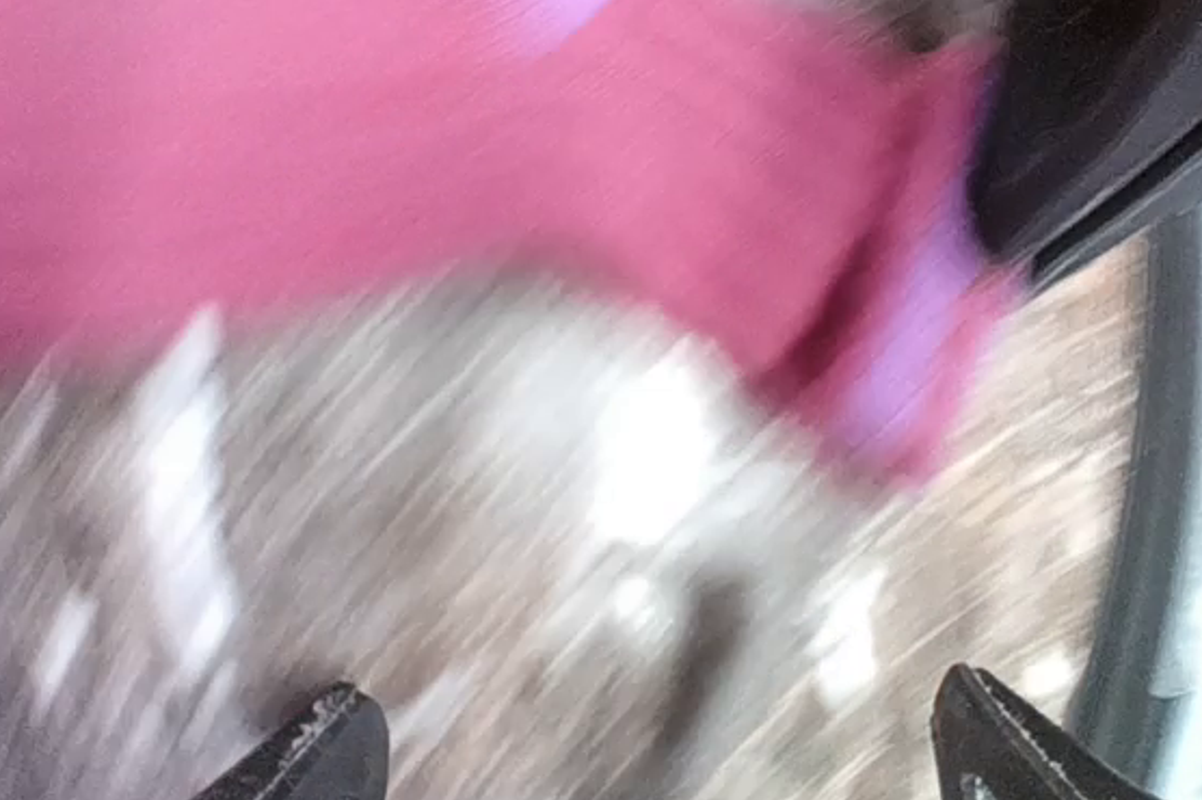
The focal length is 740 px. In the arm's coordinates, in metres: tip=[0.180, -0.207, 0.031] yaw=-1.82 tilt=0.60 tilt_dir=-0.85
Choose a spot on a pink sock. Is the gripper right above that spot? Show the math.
Pink sock: at (277, 96)
Spot straight below the gripper: (612, 669)
Error right in the image ≈ -0.053 m
Error up in the image ≈ 0.092 m
Image right, in the arm's axes = (cos(yaw), sin(yaw)) = (cos(-1.82), sin(-1.82)) = (-0.247, -0.969)
Image up, in the arm's axes = (-sin(yaw), cos(yaw)) = (0.969, -0.247)
Move = error right × image right + error up × image up = -0.053 × (-0.247, -0.969) + 0.092 × (0.969, -0.247) = (0.102, 0.029) m
New position = tip + move = (0.180, -0.207) + (0.102, 0.029) = (0.282, -0.178) m
Distance to move = √(0.102² + 0.029²) = 0.106 m
Lined up (within 0.02 m)? 0.106 ≥ 0.02, so no
